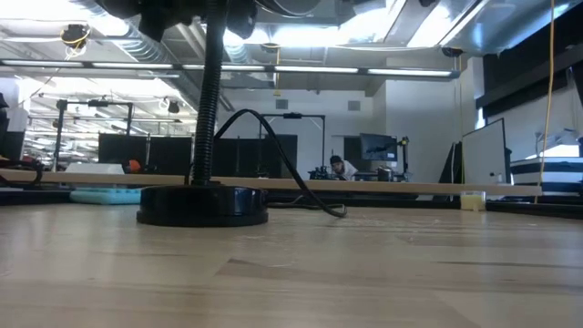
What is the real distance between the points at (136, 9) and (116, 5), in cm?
3.3
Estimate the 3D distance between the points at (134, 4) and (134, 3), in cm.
0.2
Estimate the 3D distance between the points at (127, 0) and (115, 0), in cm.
1.6
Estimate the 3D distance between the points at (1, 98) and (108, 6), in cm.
19.7
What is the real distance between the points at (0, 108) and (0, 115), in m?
0.010
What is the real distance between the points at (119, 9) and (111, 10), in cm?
1.5
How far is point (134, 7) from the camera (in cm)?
44.9
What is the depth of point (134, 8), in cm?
45.0
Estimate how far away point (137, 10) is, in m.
0.459
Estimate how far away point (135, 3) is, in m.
0.444
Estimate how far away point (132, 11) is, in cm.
45.2
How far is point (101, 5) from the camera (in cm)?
44.7
